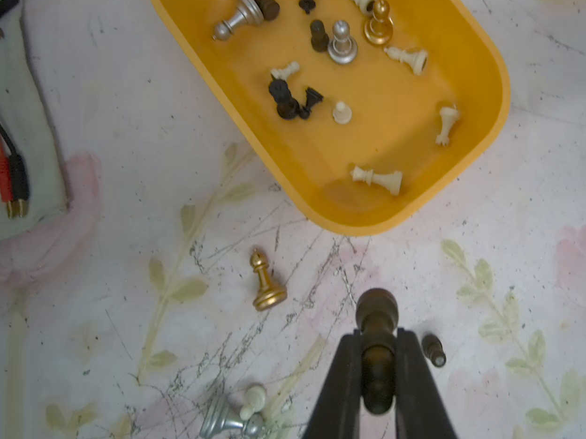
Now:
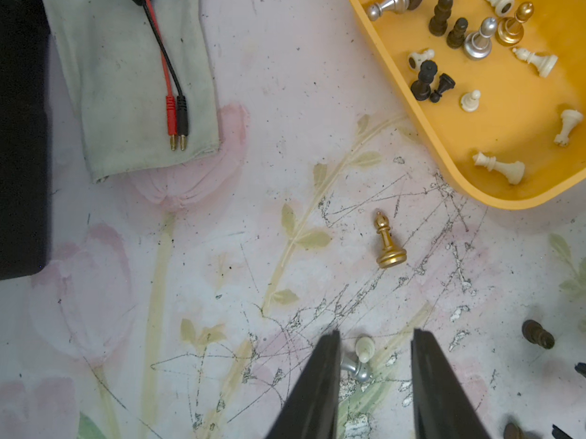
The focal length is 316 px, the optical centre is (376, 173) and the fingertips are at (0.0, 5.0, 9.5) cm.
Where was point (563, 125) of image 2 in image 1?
[442, 124]
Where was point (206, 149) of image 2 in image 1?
[48, 212]
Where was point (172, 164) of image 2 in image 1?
[13, 234]
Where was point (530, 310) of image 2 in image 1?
[429, 324]
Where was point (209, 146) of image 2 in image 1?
[52, 208]
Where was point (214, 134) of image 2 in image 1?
[57, 193]
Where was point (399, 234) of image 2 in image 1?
[282, 269]
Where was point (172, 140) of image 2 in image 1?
[9, 207]
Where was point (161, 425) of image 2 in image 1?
out of view
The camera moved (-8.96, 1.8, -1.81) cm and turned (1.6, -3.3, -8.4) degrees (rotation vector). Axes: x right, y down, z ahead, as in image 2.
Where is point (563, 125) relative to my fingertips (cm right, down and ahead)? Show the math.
In image 1: (442, 124)
Lens distortion: small
With the camera's turn undone = (442, 124) rotated by (-1.6, 3.3, 8.4) degrees = (467, 144)
Shift in x = 467 - 563 = -96 px
Pixels from centre = 467 - 376 = 91 px
Depth = (focal length · move right - pixels from centre · move ahead) / shift = (316 · (-8.96) - 91 · (-1.81)) / (-96) = (-2831.36 - (-164.71)) / (-96) = -2666.65 / (-96) = 27.8 cm
Right of the camera ≈ 16.5 cm
Down from the camera ≈ -3.9 cm
From the fingertips = (right, down, depth) - fingertips = (16.5, -3.9, 27.8) - (0.0, 5.0, 9.5) = (16.5, -8.9, 18.3) cm
Is that point where the fingertips would close? no
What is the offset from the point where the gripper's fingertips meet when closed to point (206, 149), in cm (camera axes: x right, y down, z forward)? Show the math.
In image 1: (48, 212)
Lens distortion: small
With the camera's turn undone = (48, 212) rotated by (-1.6, 3.3, 8.4) degrees = (81, 174)
Shift in x = 81 - 206 = -125 px
Pixels from centre = 81 - 376 = -295 px
Depth = (focal length · move right - pixels from centre · move ahead) / shift = (316 · (-8.96) - (-295) · (-1.81)) / (-125) = (-2831.36 - 533.95) / (-125) = -3365.31 / (-125) = 26.9 cm
Right of the camera = (x - centre x) · depth / focal length = (206 - 376) · 26.9 / 316 = -14.5 cm
Down from the camera = (y - centre y) · depth / focal length = (149 - 173) · 26.9 / 316 = -2.0 cm
From the fingertips = (right, down, depth) - fingertips = (-14.5, -2.0, 26.9) - (0.0, 5.0, 9.5) = (-14.5, -7.0, 17.4) cm
Is that point where the fingertips would close? no
